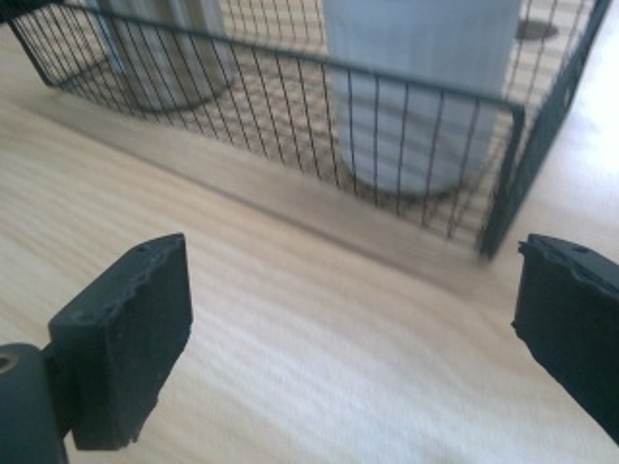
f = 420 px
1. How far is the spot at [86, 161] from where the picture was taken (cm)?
Its depth is about 28.2 cm.
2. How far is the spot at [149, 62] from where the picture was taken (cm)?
Its depth is about 28.6 cm.
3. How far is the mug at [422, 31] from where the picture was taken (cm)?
Its depth is about 16.0 cm.
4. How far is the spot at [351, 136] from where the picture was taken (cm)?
Its depth is about 21.5 cm.
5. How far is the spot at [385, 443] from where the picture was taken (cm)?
Its depth is about 14.3 cm.
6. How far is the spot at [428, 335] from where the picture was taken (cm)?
Its depth is about 16.9 cm.
